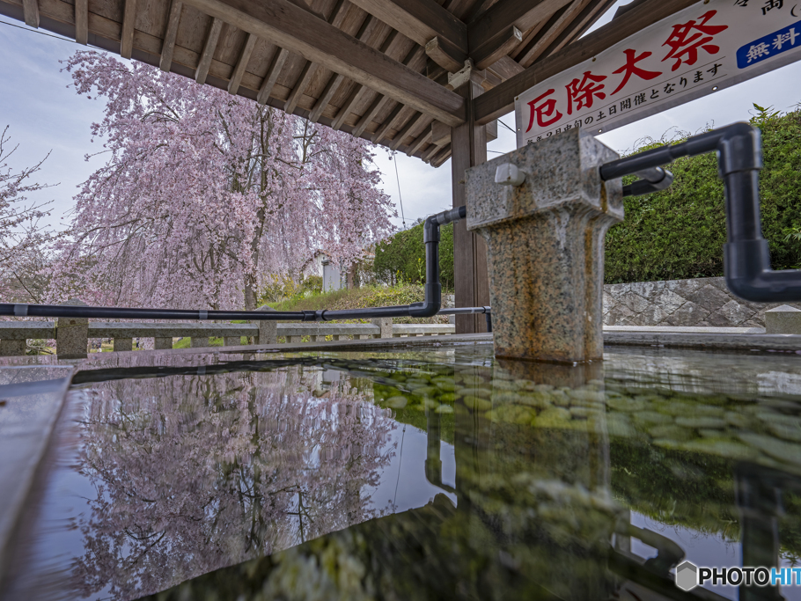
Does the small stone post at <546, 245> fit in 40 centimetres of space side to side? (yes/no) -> Yes.
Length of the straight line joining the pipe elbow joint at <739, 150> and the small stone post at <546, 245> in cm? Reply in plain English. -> The actual distance between the pipe elbow joint at <739, 150> and the small stone post at <546, 245> is close to 25.2 centimetres.
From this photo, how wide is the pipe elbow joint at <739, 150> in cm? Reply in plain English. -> A gripper closing on the pipe elbow joint at <739, 150> needs an opening of about 5.7 centimetres.
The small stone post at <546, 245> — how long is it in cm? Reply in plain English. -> From one end to the other, the small stone post at <546, 245> is roughly 35.0 centimetres.
